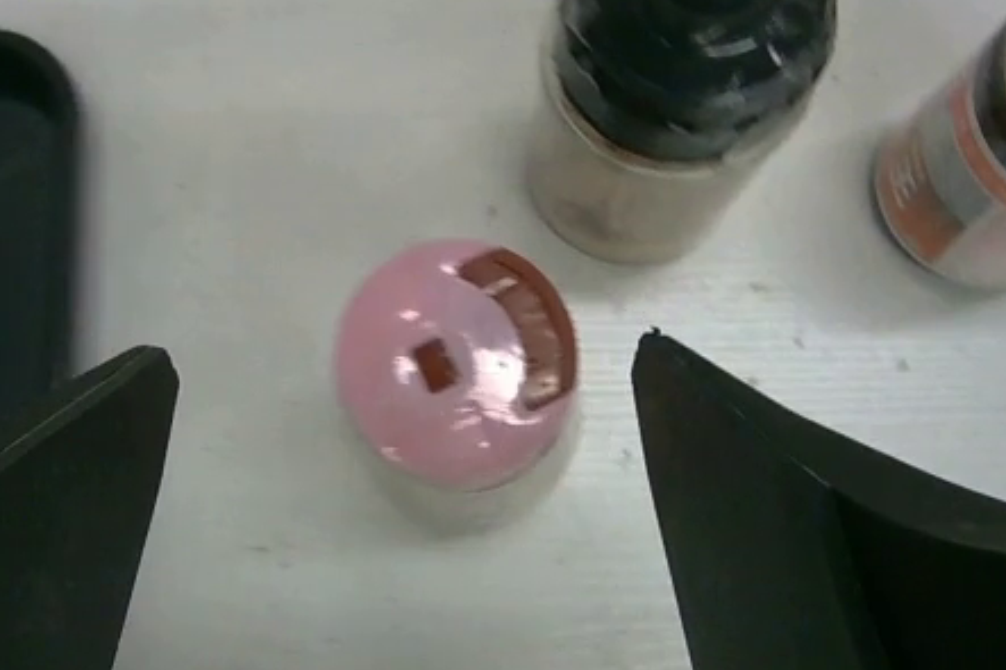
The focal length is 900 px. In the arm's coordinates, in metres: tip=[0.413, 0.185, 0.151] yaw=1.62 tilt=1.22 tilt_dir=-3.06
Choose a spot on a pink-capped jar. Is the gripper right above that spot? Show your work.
Pink-capped jar: at (455, 341)
Going straight down, the gripper lands at: (412, 383)
Gap right in the image ~ 0.008 m
Gap up in the image ~ 0.008 m
Image right, in the arm's axes = (cos(yaw), sin(yaw)) = (cos(1.62), sin(1.62)) = (-0.049, 0.999)
Image up, in the arm's axes = (-sin(yaw), cos(yaw)) = (-0.999, -0.049)
Move = gap right * image right + gap up * image up = 0.008 * (-0.049, 0.999) + 0.008 * (-0.999, -0.049) = (-0.008, 0.008) m
Target = tip + move = (0.413, 0.185) + (-0.008, 0.008) = (0.405, 0.193) m
Length of the move = sqrt((-0.008)**2 + 0.008**2) = 0.011 m
Lined up (within 0.02 m)? 0.011 < 0.02, so yes
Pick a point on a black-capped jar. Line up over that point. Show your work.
Black-capped jar: at (691, 35)
Going straight down, the gripper lands at: (412, 383)
Gap right in the image ~ 0.057 m
Gap up in the image ~ 0.065 m
Image right, in the arm's axes = (cos(yaw), sin(yaw)) = (cos(1.62), sin(1.62)) = (-0.049, 0.999)
Image up, in the arm's axes = (-sin(yaw), cos(yaw)) = (-0.999, -0.049)
Move = gap right * image right + gap up * image up = 0.057 * (-0.049, 0.999) + 0.065 * (-0.999, -0.049) = (-0.068, 0.054) m
Target = tip + move = (0.413, 0.185) + (-0.068, 0.054) = (0.345, 0.239) m
Length of the move = sqrt((-0.068)**2 + 0.054**2) = 0.087 m
Lined up already (within 0.02 m)? 0.087 >= 0.02, so no
